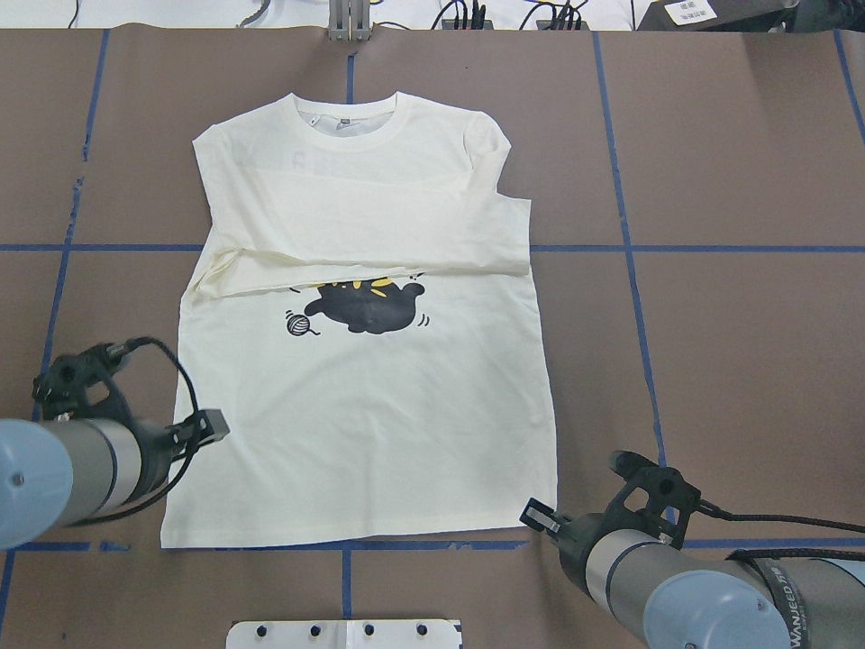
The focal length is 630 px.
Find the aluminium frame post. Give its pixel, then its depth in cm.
(349, 20), 99.0 cm
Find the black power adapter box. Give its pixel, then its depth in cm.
(705, 15), 111.8 cm
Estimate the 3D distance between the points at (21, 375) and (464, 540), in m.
0.607
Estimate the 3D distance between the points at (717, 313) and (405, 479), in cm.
49.1
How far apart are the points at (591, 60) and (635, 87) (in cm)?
8.3
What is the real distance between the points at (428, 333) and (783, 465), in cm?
47.6
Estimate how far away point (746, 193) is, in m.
0.941
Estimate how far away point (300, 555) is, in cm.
75.9
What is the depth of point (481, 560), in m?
0.757
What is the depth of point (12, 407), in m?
0.819
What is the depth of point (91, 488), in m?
0.443
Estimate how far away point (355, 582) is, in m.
0.743
